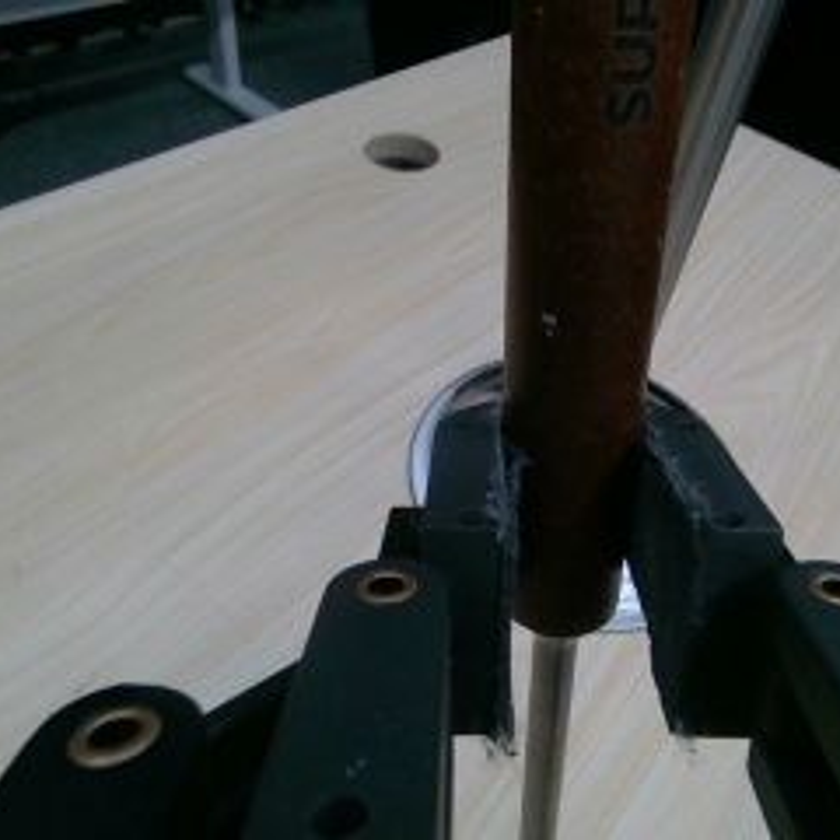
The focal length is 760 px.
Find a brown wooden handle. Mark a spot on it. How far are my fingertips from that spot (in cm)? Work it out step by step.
Where the fingertips would meet: at (565, 470), depth ≈ 11.4 cm
Brown wooden handle: at (593, 264), depth ≈ 8.0 cm
Ahead = object depth - fingertip depth = 8.0 - 11.4 = -3.4 cm
Right of the fingertips ≈ 0.0 cm
Down from the fingertips ≈ -2.4 cm
Straight-line distance = sqrt(ahead^2 + right^2 + down^2) = sqrt((-3.4)^2 + 0.0^2 + (-2.4)^2) = 4.2 cm
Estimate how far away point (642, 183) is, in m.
0.077
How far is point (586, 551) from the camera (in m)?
0.098
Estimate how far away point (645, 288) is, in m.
0.084
